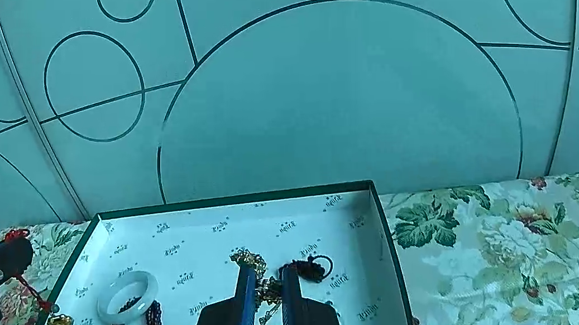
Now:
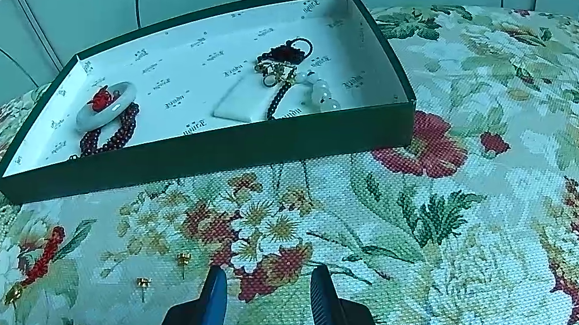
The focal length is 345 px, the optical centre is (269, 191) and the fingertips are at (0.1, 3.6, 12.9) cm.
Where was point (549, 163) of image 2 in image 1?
out of view
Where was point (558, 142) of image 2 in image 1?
out of view
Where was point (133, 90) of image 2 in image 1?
[155, 285]
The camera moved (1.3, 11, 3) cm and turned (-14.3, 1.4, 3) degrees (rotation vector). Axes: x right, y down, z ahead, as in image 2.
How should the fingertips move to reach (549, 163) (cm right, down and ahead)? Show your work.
Match in image 1: out of view, so can't triangulate
Depth ≈ 16.9 cm
Right of the camera ≈ 18.3 cm
Down from the camera ≈ -1.8 cm
Offset = (right, down, depth) − fingertips = (18.3, -1.8, 16.9) − (0.1, 3.6, 12.9) = (18.2, -5.4, 4.0) cm
Would closing now pinch that exact spot? no
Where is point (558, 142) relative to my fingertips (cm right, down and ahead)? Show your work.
Match in image 1: out of view, so can't triangulate
Depth ≈ 17.6 cm
Right of the camera ≈ 20.3 cm
Down from the camera ≈ -3.4 cm
Offset = (right, down, depth) − fingertips = (20.3, -3.4, 17.6) − (0.1, 3.6, 12.9) = (20.2, -7.0, 4.7) cm
Would closing now pinch that exact spot? no
